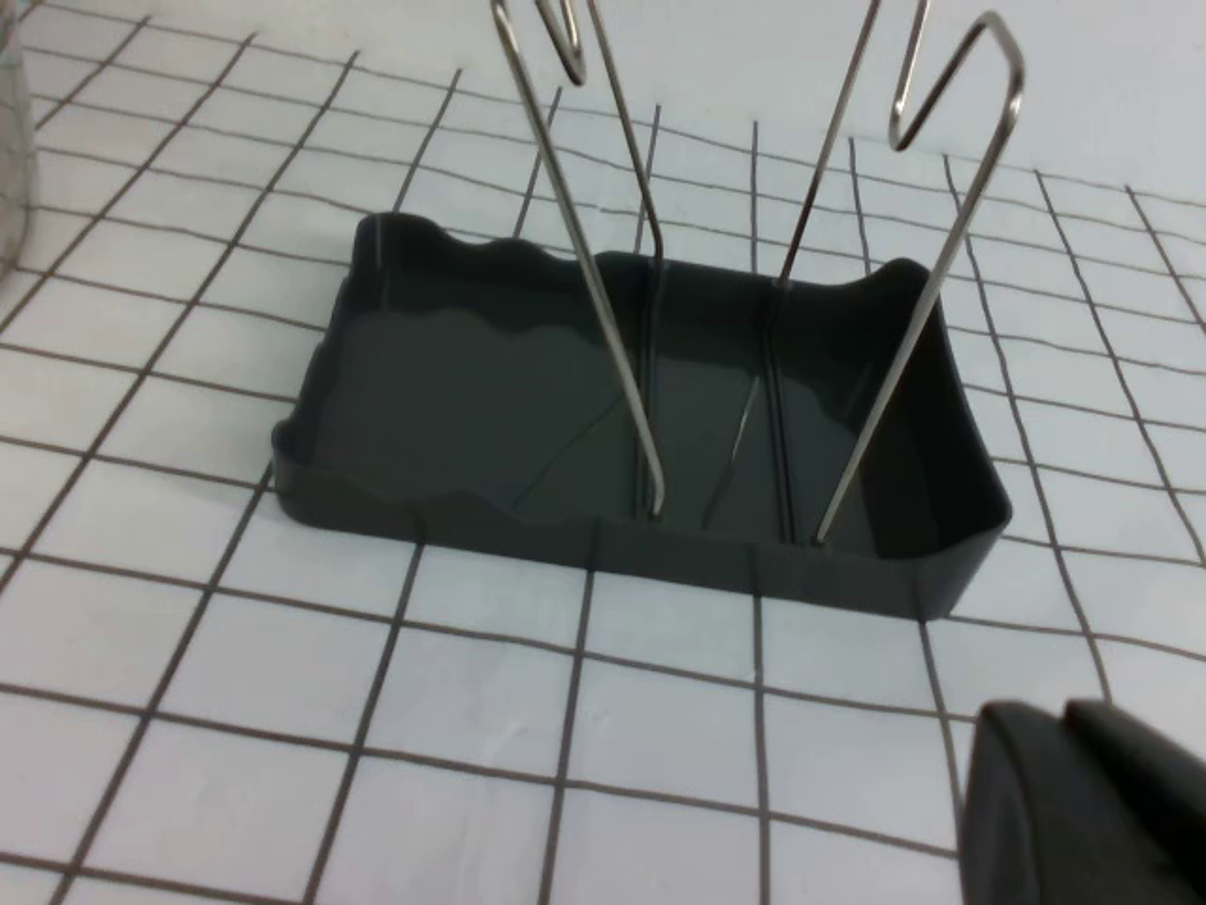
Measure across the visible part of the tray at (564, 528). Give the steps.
True span ≈ 22.1 cm
Opposite edges: (317, 349), (986, 451)
Span in pixels = √((986 − 317)² + (451 − 349)²) = 677 px
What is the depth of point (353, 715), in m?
0.292
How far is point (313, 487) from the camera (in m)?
0.320
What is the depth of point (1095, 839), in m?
0.088
